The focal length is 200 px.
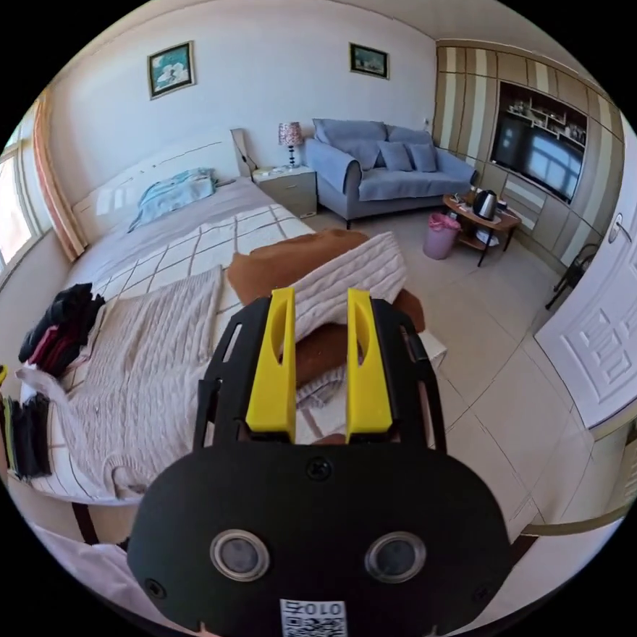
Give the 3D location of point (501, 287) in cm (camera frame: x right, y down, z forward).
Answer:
(157.5, -26.5, 131.1)

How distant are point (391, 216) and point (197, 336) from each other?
218.9 cm

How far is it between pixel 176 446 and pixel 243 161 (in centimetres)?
225.6

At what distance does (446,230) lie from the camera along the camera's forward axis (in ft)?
4.23

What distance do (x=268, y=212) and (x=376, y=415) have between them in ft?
3.29

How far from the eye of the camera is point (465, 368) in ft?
3.09

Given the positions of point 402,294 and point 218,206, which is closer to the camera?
point 402,294

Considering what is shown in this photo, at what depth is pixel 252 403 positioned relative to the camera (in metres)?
0.07

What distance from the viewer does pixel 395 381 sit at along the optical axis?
7.1cm

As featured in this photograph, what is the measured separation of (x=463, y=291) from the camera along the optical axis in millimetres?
1292

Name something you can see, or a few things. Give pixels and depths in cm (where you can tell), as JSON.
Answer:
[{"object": "beige cable-knit sweater", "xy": [150, 368]}, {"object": "sofa", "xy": [381, 169], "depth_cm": 178.6}, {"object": "brown garment", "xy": [279, 271], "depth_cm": 33.1}, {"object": "bed", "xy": [192, 242], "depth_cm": 76.8}, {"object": "small table", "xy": [482, 221], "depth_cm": 117.3}]

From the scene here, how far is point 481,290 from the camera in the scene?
129.6cm

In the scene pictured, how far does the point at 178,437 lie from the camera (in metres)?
0.27

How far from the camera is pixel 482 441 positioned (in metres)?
0.69

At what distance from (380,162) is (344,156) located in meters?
0.86

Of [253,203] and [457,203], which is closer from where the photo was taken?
[253,203]

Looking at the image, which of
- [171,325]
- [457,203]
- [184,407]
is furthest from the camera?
[457,203]

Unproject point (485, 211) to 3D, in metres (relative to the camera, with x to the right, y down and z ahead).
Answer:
(1.315, -0.852, 1.139)
